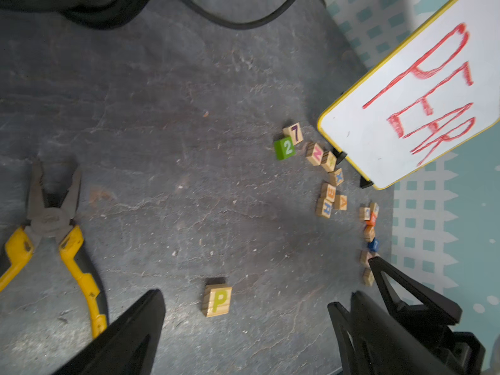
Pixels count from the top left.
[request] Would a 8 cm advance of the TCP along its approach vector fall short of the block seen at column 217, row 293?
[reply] Yep.
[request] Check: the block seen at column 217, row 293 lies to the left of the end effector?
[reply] Yep.
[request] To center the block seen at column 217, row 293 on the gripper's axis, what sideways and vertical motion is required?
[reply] Left: 4.4 cm, then down: 13.5 cm.
